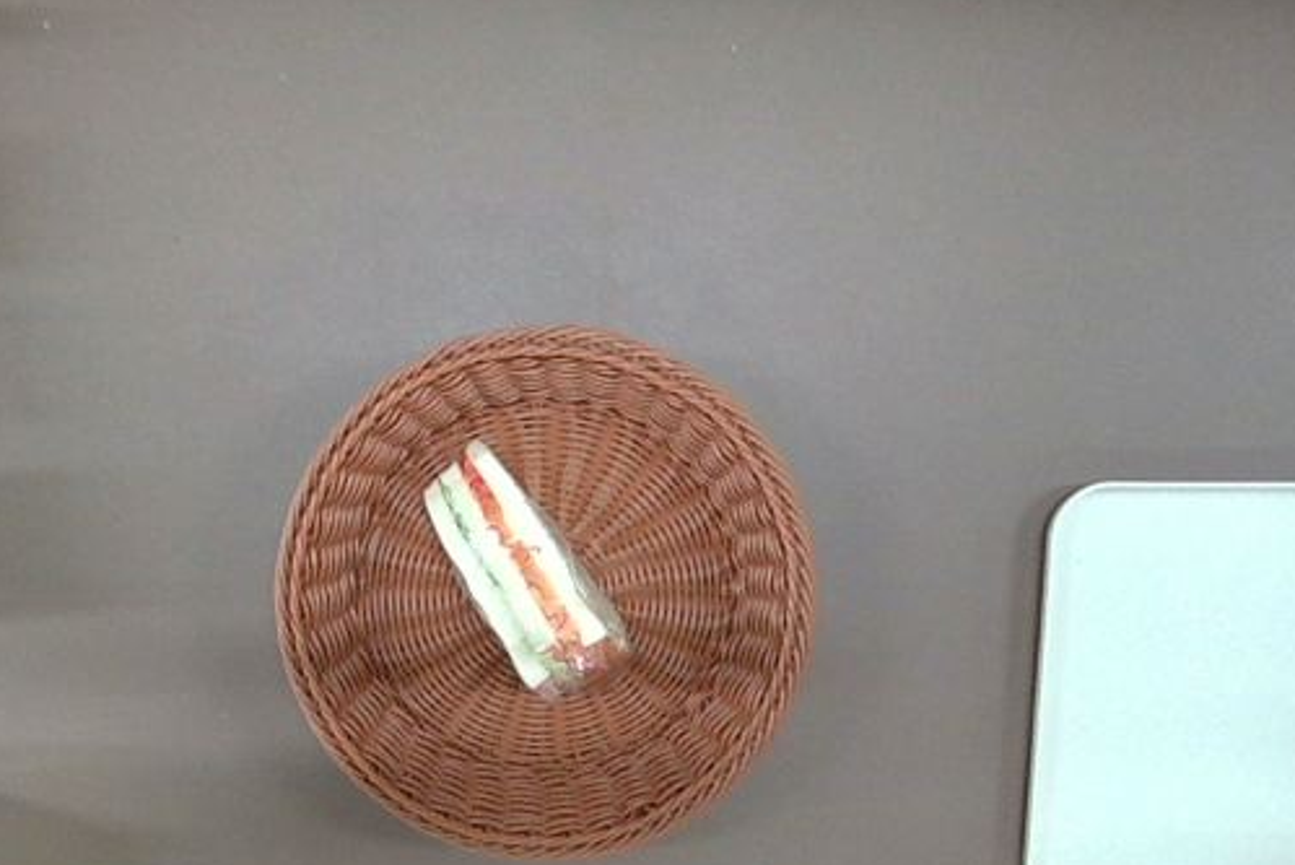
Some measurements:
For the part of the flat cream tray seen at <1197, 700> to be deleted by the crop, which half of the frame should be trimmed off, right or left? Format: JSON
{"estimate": "right"}
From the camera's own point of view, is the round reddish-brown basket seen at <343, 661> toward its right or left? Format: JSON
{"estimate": "left"}
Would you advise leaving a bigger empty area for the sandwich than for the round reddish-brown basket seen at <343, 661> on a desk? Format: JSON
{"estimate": "no"}
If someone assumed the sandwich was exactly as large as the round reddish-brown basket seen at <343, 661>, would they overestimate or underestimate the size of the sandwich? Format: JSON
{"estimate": "overestimate"}
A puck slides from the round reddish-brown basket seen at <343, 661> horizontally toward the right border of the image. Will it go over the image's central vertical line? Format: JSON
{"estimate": "yes"}
